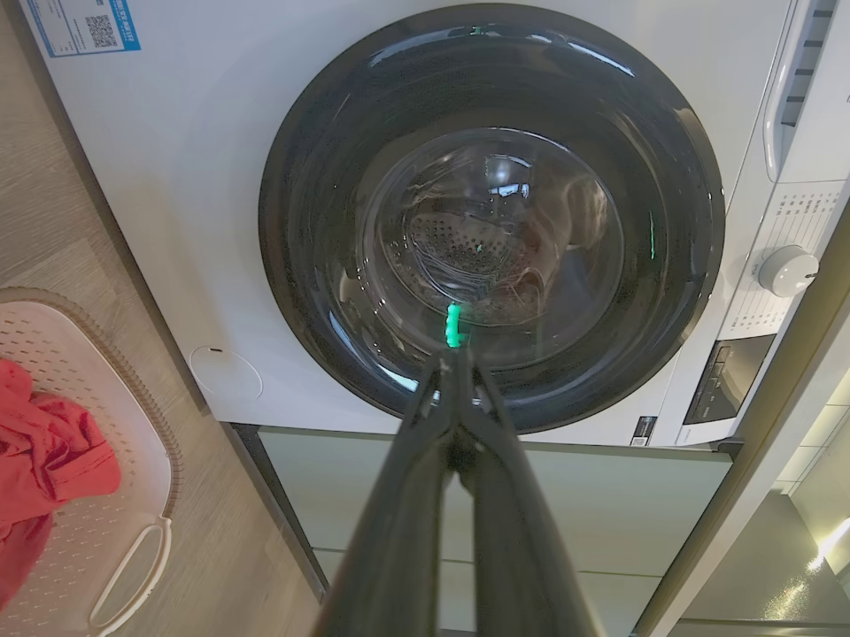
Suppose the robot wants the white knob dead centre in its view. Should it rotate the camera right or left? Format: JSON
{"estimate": "right"}
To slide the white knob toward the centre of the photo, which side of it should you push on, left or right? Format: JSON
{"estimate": "right"}
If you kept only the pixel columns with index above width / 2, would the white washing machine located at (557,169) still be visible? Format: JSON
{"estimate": "yes"}
